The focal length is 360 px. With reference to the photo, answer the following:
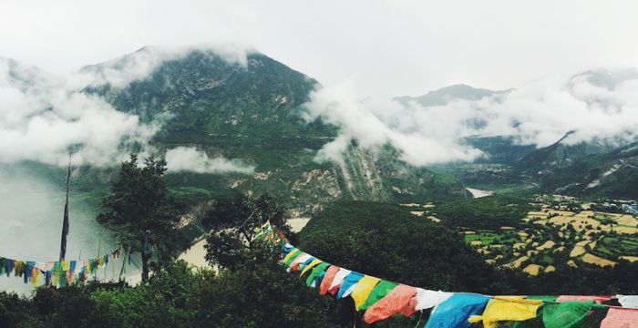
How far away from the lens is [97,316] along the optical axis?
76.0 feet

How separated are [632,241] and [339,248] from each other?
64.5 m

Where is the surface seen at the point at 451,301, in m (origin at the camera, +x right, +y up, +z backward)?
(4.28, -4.42, -11.70)

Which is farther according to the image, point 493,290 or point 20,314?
point 493,290

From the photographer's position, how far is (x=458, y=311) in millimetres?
11117

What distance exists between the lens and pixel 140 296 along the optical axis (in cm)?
2873

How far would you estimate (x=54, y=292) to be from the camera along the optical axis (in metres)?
32.0

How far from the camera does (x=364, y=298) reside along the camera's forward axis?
15125 mm

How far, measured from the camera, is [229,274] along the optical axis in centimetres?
2569

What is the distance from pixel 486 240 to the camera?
7712 cm

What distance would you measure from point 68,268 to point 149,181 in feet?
44.0

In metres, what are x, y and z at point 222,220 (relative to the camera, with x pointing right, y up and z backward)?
(-12.89, -7.52, -48.62)

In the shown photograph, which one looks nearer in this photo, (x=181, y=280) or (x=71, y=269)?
(x=71, y=269)

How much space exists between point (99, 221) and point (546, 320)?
138 feet

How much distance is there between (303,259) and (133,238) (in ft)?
61.8

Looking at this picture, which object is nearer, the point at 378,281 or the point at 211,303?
the point at 378,281

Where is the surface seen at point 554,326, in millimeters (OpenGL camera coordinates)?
(6005, -4147, -9242)

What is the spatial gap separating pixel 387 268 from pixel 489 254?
37.1 metres

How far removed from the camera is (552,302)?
31.8 feet

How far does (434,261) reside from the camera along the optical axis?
43750 mm

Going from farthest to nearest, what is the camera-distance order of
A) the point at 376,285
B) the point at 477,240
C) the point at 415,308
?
1. the point at 477,240
2. the point at 376,285
3. the point at 415,308

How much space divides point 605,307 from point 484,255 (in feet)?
172

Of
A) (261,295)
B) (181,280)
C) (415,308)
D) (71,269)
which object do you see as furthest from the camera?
(181,280)
